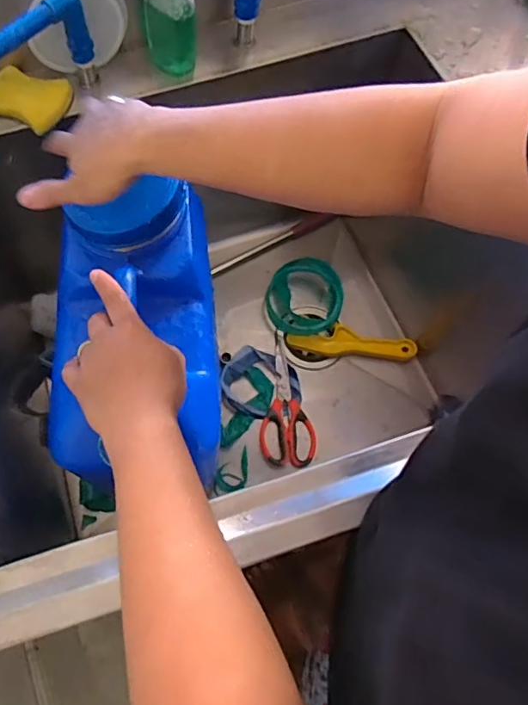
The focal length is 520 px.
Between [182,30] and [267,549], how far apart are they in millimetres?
558

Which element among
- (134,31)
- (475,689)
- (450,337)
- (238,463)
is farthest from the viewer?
(450,337)

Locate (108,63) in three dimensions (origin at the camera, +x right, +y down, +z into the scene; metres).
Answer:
(-0.199, -0.365, 0.598)

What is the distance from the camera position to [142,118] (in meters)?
0.373

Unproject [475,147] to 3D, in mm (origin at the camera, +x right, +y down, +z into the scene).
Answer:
(112, -117, 308)

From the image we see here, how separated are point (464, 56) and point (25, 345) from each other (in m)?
0.753

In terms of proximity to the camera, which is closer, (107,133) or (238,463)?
(107,133)

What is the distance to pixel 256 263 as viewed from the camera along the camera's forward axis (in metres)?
0.957

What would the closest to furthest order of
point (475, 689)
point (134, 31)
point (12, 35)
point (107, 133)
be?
point (475, 689) → point (107, 133) → point (12, 35) → point (134, 31)

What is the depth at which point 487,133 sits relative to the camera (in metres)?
0.304

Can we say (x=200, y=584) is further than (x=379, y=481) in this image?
No

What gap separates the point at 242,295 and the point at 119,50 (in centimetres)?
46.0

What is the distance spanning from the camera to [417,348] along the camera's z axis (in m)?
0.920

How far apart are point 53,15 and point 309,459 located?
2.228ft

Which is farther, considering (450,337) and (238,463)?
(450,337)

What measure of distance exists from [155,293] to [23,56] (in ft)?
1.146

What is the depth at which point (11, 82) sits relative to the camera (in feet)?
1.801

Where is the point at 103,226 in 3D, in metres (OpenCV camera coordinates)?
(-0.155, -0.120, 0.461)

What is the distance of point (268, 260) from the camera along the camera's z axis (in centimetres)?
95.9

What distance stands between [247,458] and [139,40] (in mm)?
603

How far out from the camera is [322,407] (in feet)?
2.865

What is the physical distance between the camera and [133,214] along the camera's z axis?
46.8 centimetres

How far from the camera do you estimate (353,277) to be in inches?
42.91
